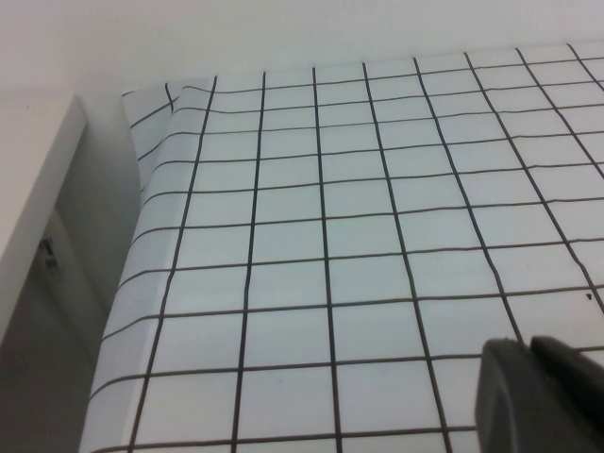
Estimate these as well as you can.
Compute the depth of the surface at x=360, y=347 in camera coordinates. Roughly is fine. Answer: From where the picture was taken, the surface at x=360, y=347 is about 0.31 m away.
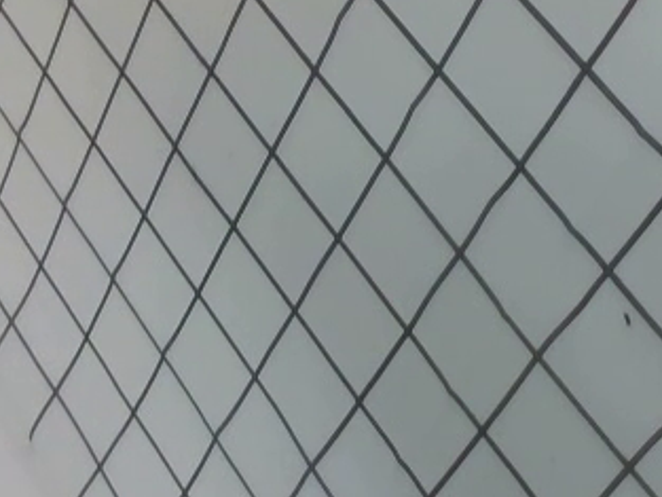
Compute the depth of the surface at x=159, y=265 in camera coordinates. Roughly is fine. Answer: From where the picture was taken, the surface at x=159, y=265 is about 0.59 m away.
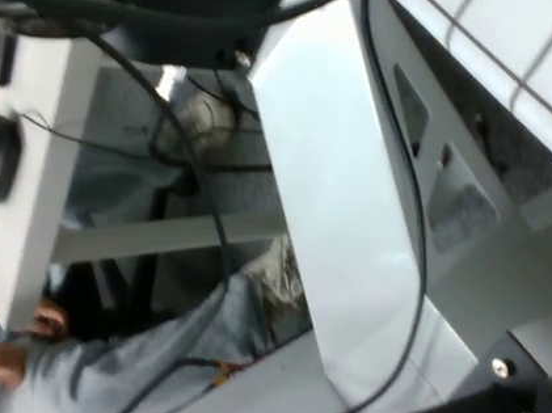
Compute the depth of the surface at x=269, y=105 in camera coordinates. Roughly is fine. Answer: From where the picture was taken, the surface at x=269, y=105 is about 0.48 m away.
